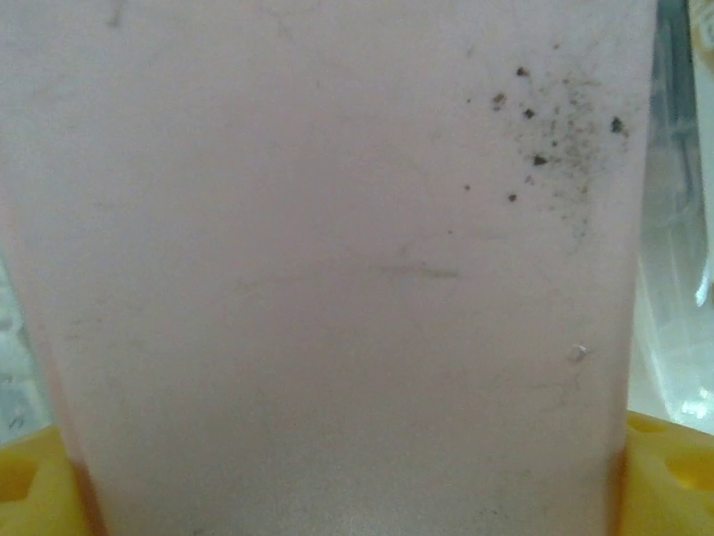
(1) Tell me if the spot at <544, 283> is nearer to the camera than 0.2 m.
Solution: Yes.
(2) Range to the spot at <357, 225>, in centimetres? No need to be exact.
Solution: 6 cm.
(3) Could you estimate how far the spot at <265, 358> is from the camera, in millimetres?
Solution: 67 mm.
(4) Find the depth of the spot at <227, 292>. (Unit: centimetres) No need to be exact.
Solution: 6 cm.
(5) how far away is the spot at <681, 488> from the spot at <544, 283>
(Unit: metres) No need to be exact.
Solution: 0.03 m.
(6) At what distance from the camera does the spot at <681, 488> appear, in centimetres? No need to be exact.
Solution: 6 cm.
